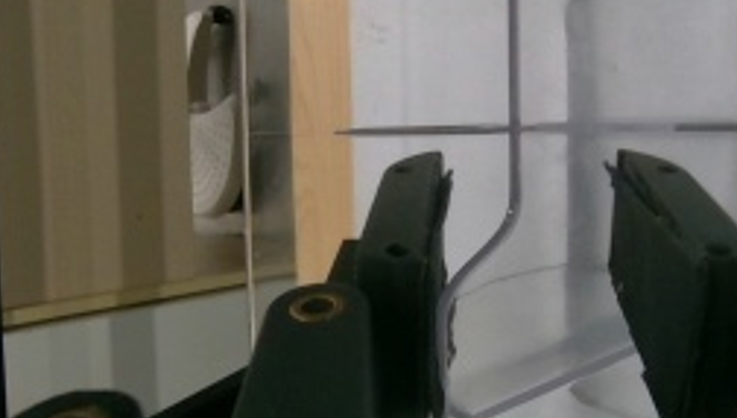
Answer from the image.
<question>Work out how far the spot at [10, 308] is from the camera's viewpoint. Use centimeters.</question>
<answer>116.7 cm</answer>
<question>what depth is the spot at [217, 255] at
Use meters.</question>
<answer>1.583 m</answer>
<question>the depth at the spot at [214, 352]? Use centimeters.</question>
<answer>133.6 cm</answer>
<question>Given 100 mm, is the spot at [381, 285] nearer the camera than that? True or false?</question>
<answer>true</answer>
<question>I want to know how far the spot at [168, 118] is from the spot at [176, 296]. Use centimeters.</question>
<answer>34.8 cm</answer>
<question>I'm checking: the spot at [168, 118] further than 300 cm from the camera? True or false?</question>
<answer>false</answer>
